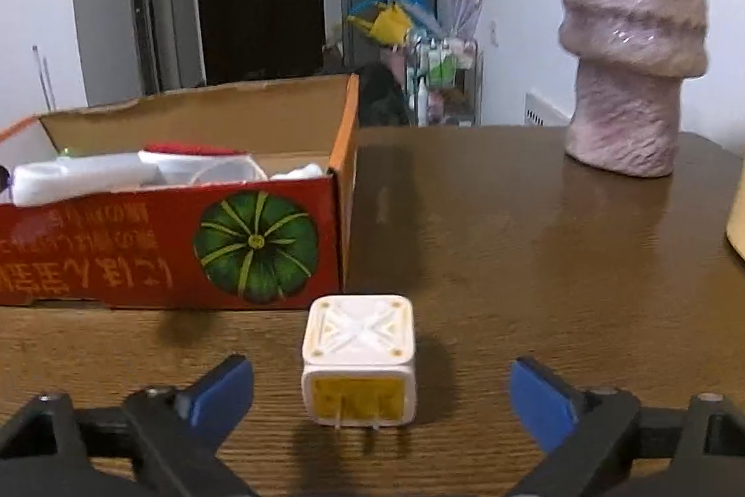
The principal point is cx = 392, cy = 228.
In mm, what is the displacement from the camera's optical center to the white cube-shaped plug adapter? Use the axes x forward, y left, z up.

(139, 6, -33)

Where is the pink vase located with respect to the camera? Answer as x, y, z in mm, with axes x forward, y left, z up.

(317, -189, 162)

